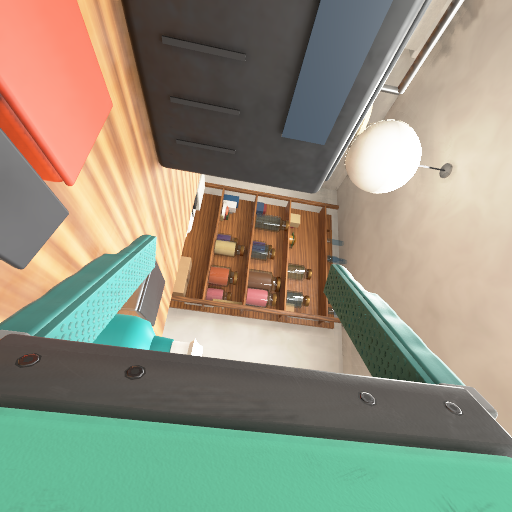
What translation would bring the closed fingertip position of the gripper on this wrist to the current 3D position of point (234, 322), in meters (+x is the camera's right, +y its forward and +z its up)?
(-0.314, 3.977, -0.993)

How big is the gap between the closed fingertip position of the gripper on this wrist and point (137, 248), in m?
0.075

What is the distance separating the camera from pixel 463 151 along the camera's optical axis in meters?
2.480

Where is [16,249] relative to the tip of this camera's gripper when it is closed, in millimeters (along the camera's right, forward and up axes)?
(-166, -4, 12)

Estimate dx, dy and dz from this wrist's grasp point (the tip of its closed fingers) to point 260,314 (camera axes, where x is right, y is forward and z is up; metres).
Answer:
(0.075, 3.893, -0.855)

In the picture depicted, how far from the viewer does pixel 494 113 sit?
7.291ft

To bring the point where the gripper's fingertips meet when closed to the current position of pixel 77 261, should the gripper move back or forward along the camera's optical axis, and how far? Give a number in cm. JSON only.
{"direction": "forward", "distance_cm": 19.0}

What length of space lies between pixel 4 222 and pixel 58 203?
45mm

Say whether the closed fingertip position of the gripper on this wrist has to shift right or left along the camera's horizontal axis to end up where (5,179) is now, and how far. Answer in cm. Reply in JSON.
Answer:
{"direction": "left", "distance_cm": 15.0}

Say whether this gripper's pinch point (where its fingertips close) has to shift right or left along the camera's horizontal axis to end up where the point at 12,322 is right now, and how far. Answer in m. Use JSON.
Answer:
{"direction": "left", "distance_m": 0.070}

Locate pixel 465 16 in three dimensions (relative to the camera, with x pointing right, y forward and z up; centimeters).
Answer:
(204.3, 271.4, 233.5)

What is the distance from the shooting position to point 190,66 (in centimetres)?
46.7

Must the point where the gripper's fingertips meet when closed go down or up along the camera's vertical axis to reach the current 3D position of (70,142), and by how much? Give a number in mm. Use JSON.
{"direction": "up", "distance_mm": 109}

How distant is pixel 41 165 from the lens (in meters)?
0.240

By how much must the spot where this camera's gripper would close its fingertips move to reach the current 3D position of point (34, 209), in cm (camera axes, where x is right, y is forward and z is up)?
(-15.5, -0.2, 4.1)

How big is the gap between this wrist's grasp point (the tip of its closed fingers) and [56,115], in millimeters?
196

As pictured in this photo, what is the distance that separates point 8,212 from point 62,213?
48 millimetres

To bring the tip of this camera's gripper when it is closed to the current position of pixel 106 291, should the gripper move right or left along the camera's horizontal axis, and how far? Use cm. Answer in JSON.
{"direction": "left", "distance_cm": 6.0}

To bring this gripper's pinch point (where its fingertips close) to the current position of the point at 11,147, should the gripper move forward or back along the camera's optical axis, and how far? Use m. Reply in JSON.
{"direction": "back", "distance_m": 0.036}

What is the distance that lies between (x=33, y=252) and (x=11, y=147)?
0.084 metres
